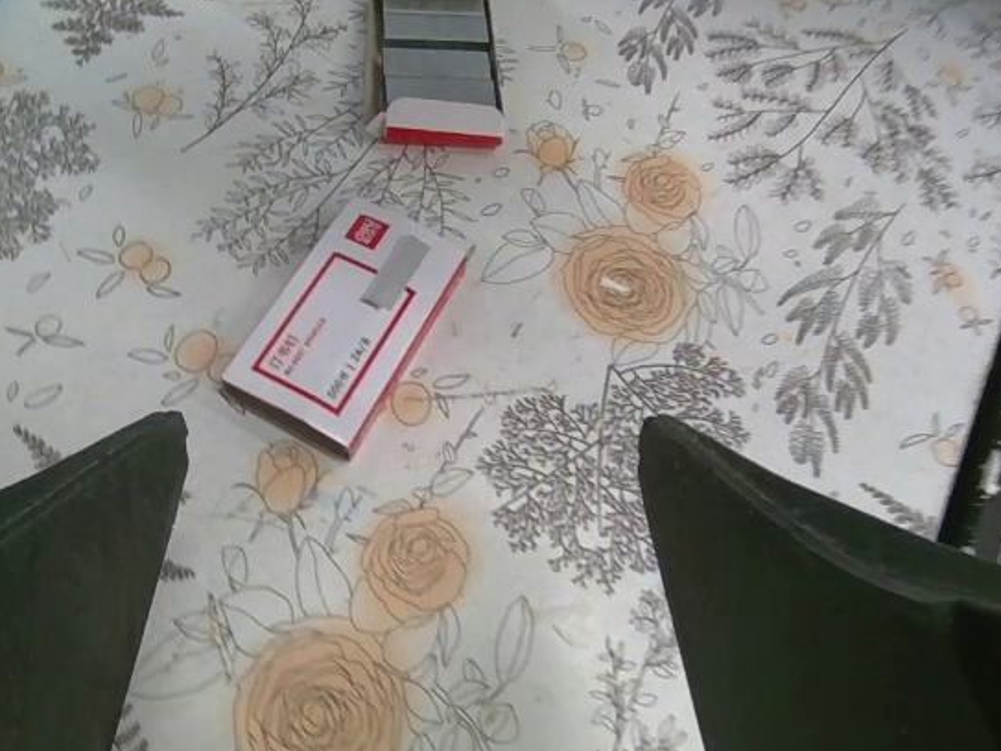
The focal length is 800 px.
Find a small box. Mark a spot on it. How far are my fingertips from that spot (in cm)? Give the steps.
Where the fingertips would meet: at (414, 429), depth ≈ 14.9 cm
Small box: at (316, 368), depth ≈ 20.7 cm
Forward = object depth − fingertip depth = 20.7 − 14.9 = 5.8 cm
Right of the fingertips ≈ -2.6 cm
Down from the fingertips ≈ -0.9 cm
Distance = √(forward² + right² + down²) = √(5.8² + (-2.6)² + (-0.9)²) = 6.4 cm
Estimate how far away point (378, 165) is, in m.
0.255
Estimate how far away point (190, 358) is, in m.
0.217
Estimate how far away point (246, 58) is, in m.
0.271
